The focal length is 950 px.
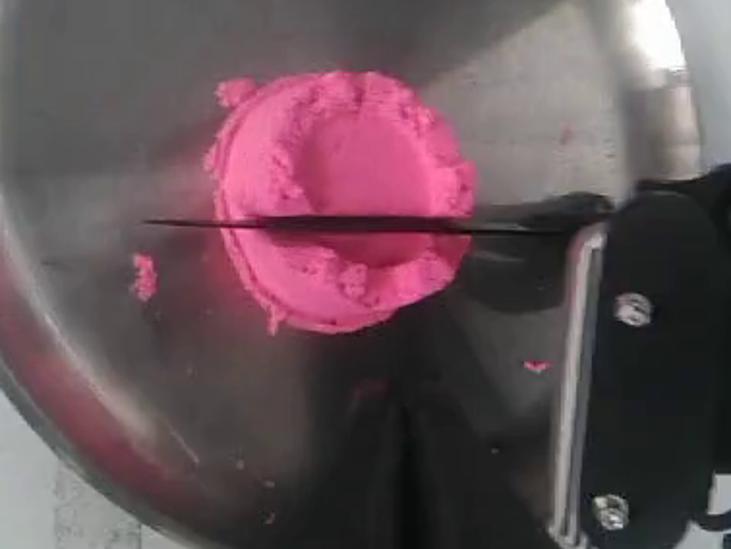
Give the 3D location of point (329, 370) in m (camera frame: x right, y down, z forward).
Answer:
(-0.011, 0.029, 0.289)

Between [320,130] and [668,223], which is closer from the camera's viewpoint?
[668,223]

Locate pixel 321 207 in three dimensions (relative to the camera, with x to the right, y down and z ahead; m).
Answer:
(-0.012, -0.018, 0.256)

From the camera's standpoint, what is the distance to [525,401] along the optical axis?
0.322 m

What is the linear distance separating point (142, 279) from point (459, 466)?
18.4cm

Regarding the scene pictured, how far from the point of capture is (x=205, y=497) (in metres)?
0.262

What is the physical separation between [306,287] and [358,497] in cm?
16.7

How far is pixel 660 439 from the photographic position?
204mm

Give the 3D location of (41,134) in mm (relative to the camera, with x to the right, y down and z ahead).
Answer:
(-87, -38, 258)

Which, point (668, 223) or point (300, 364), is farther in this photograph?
point (300, 364)

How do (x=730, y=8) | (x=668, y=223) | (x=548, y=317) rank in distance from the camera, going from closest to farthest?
(x=668, y=223)
(x=548, y=317)
(x=730, y=8)

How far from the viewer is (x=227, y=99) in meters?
0.285

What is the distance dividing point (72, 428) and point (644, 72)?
0.795 feet

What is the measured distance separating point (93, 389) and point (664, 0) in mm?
260

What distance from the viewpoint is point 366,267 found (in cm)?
25.7

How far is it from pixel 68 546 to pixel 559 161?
20.5 cm

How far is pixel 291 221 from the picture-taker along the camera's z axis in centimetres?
25.1

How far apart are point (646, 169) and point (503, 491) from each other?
28.6 centimetres

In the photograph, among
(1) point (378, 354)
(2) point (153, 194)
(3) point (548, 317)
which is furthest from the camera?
(3) point (548, 317)

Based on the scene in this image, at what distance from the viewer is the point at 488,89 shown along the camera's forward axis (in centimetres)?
33.5

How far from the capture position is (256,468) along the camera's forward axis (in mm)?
272

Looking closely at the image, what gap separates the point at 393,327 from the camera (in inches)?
11.89

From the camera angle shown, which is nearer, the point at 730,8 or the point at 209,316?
the point at 209,316
